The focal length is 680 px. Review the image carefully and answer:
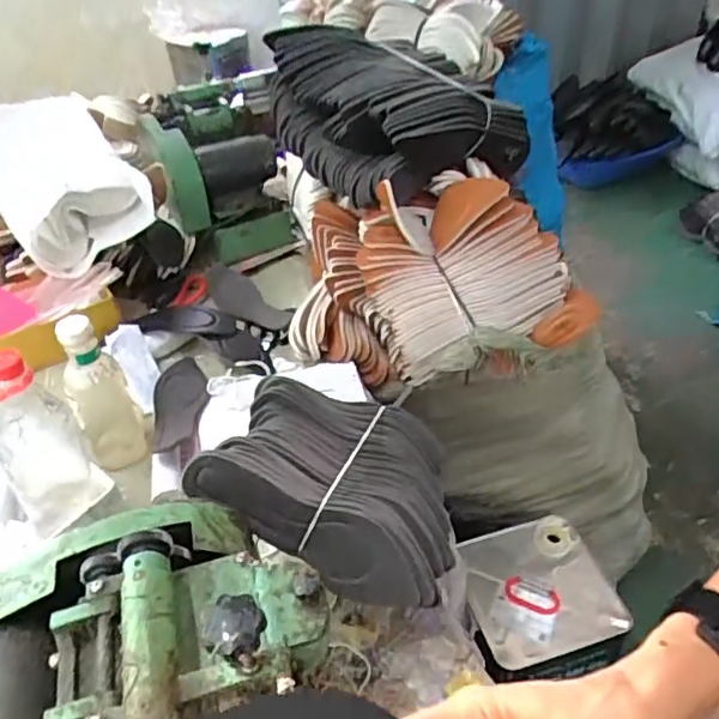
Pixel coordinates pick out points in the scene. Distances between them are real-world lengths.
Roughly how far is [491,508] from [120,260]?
0.808 meters

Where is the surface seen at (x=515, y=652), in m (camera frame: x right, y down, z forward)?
(0.241, 0.452, 1.048)

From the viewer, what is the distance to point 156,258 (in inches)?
46.57

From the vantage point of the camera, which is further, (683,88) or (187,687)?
(683,88)

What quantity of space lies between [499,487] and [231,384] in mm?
537

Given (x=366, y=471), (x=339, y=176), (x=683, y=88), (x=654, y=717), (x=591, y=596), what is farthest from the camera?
(x=683, y=88)

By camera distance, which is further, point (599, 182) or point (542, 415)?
point (599, 182)

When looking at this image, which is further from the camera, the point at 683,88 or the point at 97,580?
the point at 683,88

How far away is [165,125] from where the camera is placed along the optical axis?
1270mm

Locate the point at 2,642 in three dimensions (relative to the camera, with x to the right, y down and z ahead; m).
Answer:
(-0.279, 0.222, 0.531)

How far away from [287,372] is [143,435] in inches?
9.49

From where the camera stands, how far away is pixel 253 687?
453 millimetres

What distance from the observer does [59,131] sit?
3.650 ft

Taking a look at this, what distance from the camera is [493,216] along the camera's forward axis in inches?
35.02

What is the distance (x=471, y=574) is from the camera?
115.6cm

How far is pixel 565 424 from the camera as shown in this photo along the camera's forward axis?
1.155m

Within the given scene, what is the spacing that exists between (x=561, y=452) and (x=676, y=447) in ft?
2.229

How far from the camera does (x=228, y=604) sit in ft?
1.348

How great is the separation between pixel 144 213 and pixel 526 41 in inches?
33.99

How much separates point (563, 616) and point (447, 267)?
1.949 ft

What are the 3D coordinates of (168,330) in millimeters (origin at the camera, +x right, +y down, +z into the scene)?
(-304, -47, 1080)

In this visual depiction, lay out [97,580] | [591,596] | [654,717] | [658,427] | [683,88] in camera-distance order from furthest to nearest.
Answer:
[683,88]
[658,427]
[591,596]
[97,580]
[654,717]

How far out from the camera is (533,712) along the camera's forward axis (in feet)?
1.006
